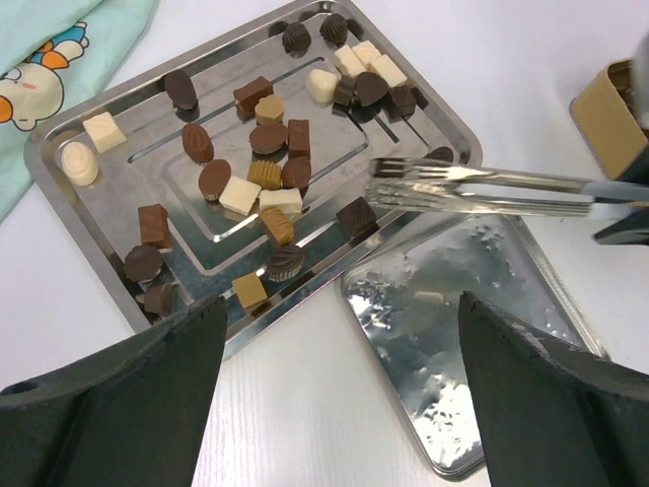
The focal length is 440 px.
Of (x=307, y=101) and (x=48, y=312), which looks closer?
(x=48, y=312)

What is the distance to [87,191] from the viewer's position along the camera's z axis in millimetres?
378

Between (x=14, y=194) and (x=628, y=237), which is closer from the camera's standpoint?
(x=628, y=237)

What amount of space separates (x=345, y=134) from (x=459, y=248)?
0.15 meters

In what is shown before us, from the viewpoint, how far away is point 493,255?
1.280 feet

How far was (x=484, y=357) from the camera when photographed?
0.381 ft

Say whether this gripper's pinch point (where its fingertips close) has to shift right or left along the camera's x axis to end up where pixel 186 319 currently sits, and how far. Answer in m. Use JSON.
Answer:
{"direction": "left", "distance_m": 0.041}

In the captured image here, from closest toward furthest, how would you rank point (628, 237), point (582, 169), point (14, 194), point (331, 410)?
point (628, 237), point (331, 410), point (14, 194), point (582, 169)

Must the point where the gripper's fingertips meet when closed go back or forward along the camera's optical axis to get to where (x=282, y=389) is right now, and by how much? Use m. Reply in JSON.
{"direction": "forward", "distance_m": 0.193}

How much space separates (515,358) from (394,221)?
0.30 meters

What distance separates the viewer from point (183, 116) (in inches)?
16.11

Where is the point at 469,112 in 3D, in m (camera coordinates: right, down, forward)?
(0.149, -0.135, 0.441)

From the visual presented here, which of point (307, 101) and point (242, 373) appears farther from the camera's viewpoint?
point (307, 101)

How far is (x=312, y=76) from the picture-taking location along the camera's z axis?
1.375 ft

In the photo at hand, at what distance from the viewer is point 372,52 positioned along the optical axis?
43.5cm

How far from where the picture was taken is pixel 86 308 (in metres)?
0.35

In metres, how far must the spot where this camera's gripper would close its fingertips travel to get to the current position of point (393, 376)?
0.22

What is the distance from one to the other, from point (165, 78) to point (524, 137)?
1.161 feet

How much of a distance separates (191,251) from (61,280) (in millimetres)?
101

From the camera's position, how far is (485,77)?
458 mm

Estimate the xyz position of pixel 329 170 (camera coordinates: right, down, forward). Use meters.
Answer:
(0.005, -0.067, 0.405)

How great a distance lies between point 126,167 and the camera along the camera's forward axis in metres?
0.39

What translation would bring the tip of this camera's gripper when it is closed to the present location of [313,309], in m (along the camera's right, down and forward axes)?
(-0.014, 0.036, 0.215)

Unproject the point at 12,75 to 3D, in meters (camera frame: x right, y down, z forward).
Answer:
(-0.254, -0.137, 0.368)

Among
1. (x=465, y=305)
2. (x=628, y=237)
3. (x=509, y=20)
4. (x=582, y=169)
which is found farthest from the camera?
(x=509, y=20)

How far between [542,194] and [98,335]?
0.34m

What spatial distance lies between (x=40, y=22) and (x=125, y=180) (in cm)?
15.1
